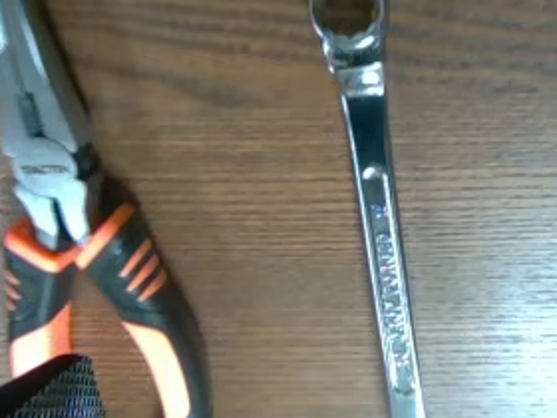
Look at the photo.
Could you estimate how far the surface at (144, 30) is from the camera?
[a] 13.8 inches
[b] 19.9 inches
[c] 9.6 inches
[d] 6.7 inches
d
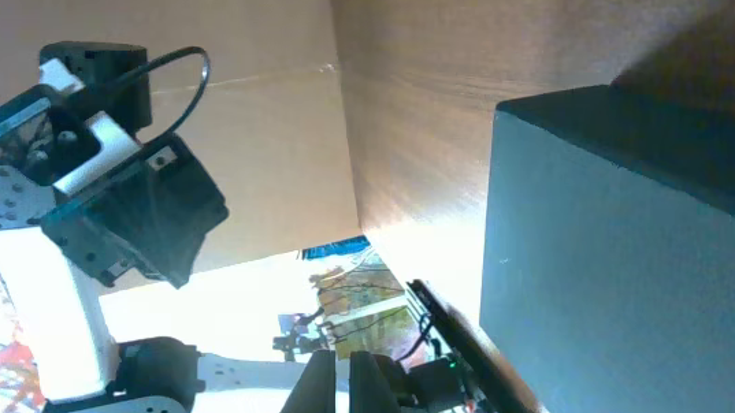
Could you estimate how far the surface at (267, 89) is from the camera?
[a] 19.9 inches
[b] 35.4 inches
b
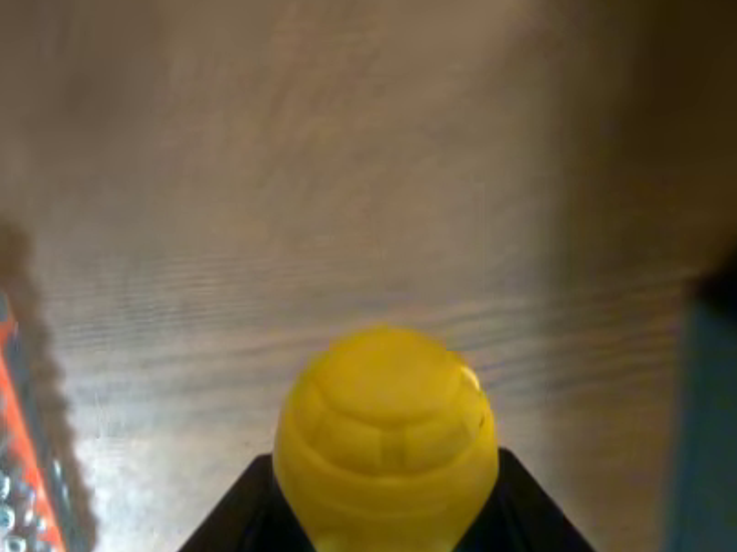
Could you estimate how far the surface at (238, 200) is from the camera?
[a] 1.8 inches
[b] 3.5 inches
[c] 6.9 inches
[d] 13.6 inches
c
